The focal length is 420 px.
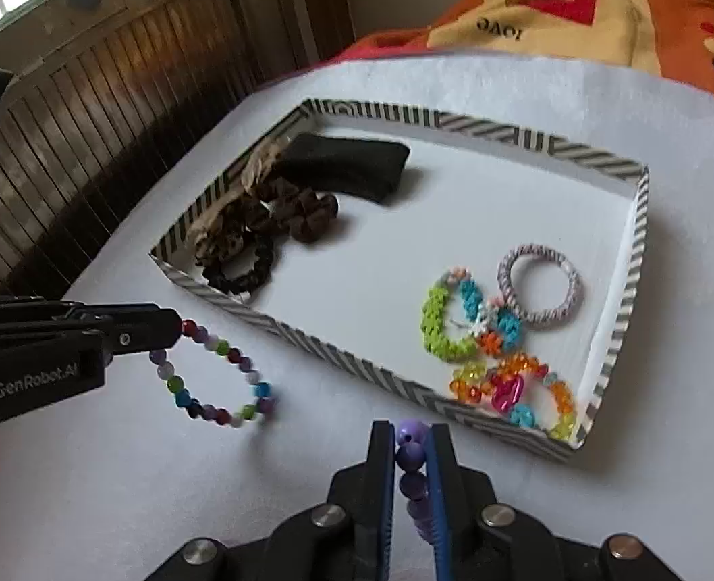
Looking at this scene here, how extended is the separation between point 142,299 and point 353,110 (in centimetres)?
26.4

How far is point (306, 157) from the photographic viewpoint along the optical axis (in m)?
0.338

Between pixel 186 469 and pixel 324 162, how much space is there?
253mm

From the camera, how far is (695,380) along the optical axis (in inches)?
7.37

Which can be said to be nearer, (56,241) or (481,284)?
(481,284)

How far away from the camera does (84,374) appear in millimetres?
108

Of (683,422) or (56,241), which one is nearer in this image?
(683,422)

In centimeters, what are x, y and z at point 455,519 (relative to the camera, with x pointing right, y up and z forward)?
(1.7, -4.2, 6.6)

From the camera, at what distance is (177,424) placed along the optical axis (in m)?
0.246

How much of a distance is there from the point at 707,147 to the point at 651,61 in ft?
0.396

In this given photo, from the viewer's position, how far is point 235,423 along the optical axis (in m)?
0.229

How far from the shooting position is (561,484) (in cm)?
17.6

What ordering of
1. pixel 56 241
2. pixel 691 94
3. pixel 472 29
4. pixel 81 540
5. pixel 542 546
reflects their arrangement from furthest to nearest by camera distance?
pixel 56 241 > pixel 472 29 > pixel 691 94 > pixel 81 540 > pixel 542 546

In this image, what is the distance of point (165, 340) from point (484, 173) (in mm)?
270

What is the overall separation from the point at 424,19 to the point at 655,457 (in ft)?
2.617

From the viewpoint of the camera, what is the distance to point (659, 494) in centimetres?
15.5

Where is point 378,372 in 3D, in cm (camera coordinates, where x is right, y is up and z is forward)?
(1.1, -4.2, 21.0)

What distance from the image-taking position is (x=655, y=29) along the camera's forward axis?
33.4 centimetres

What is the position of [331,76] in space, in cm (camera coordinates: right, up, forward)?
(-3.6, 25.5, 44.5)

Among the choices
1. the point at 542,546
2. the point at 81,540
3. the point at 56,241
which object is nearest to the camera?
the point at 542,546

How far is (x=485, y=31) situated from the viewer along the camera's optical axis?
39.4 centimetres

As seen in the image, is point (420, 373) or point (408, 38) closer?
point (420, 373)

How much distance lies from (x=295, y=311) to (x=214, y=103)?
1.641 feet
